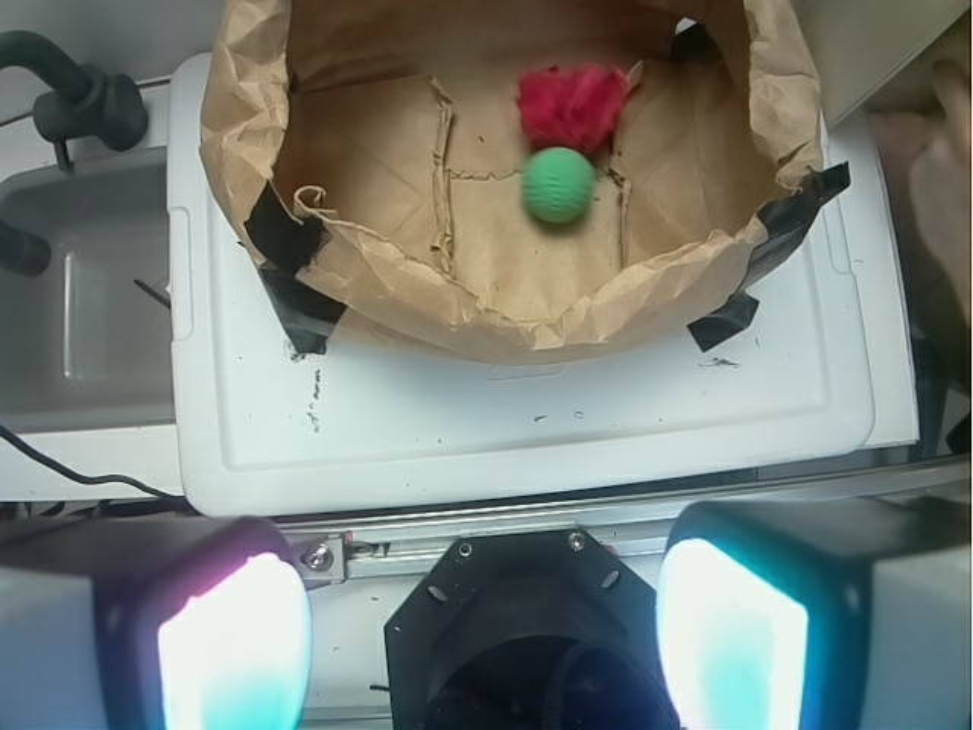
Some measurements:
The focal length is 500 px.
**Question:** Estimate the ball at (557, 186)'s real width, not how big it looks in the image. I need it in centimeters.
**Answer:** 4.0 cm.

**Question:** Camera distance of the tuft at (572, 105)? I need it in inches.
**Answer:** 10.3 in.

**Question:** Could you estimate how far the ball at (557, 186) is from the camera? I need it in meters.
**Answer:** 0.269 m.

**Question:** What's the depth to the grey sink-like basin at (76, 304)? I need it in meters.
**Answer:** 0.313 m.

